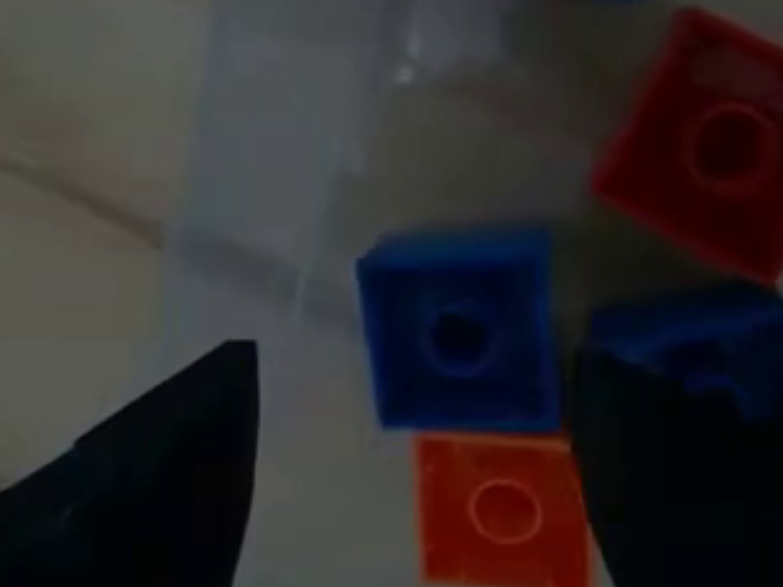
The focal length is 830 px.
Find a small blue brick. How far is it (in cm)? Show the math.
Pixel: (452, 287)
Endpoints: (367, 339), (550, 328)
Apparent size = sqrt((550 - 367)^2 + (339 - 328)^2) = 183 px
Physical size ≈ 3.1 cm
Depth = focal length * physical size / apparent size = 830 * 3.1 / 183 = 14.1 cm
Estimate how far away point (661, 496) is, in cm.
8.1
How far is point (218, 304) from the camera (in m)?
0.185
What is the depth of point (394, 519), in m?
0.186
